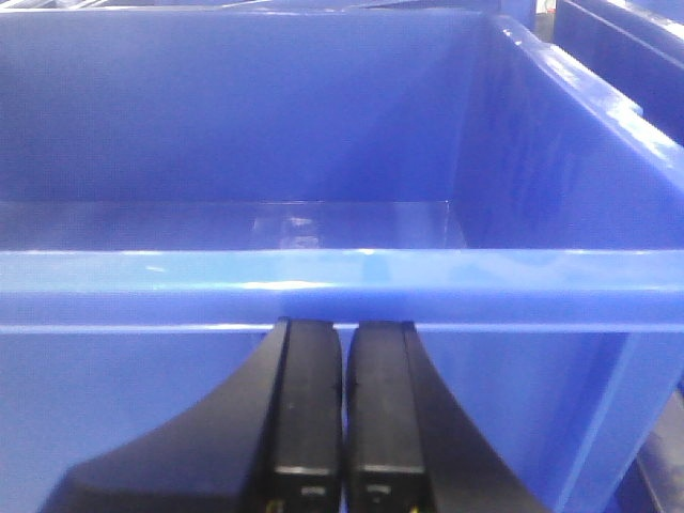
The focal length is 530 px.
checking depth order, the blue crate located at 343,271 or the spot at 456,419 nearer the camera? the spot at 456,419
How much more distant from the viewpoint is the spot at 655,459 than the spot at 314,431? 17.8 cm
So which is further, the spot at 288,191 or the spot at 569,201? the spot at 288,191
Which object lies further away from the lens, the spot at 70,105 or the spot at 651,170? the spot at 70,105
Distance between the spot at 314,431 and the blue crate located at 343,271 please 6.1 cm
